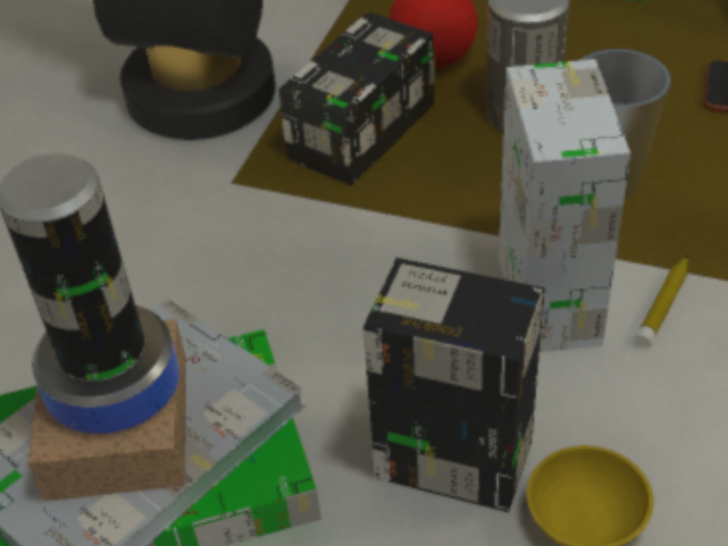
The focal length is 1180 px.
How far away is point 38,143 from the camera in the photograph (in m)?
1.08

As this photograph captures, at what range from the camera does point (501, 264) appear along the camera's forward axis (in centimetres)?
92.6

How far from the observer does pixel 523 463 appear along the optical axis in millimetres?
785

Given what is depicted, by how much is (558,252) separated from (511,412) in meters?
0.15

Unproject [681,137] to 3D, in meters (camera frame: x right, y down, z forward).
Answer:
(0.277, -0.118, 1.035)

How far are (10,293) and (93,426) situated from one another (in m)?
0.28

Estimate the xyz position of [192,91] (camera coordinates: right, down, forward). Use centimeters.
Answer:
(-15.1, -16.0, 106.1)

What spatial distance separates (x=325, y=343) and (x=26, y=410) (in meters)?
0.22

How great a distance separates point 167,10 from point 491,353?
480mm

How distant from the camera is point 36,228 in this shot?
1.997ft

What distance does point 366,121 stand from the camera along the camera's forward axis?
992 millimetres

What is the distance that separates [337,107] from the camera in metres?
0.96

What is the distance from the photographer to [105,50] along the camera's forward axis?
1178 millimetres

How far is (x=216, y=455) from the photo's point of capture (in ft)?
2.46

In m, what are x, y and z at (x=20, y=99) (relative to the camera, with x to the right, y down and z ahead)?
(-0.322, -0.162, 1.127)

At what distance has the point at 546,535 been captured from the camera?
2.395ft
